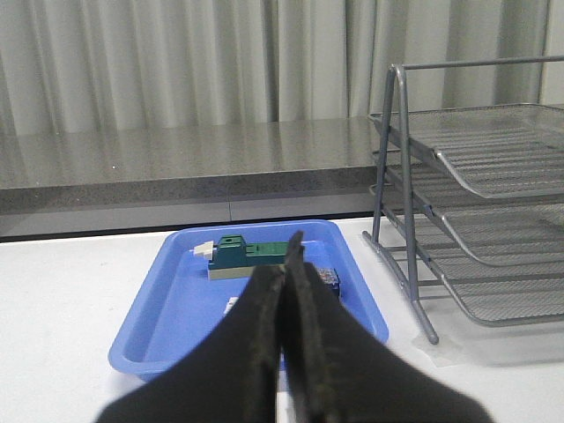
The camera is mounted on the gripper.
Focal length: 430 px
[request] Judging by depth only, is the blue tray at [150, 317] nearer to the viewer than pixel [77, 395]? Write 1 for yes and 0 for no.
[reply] 0
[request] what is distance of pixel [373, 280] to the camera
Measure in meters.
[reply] about 0.562 m
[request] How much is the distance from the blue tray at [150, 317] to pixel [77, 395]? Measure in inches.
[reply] about 4.1 in
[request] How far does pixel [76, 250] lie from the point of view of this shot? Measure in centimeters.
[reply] about 69.9 cm
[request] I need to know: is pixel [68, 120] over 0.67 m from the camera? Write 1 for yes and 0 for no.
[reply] 1
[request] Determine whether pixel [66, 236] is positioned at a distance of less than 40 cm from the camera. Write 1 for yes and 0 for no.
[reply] 0
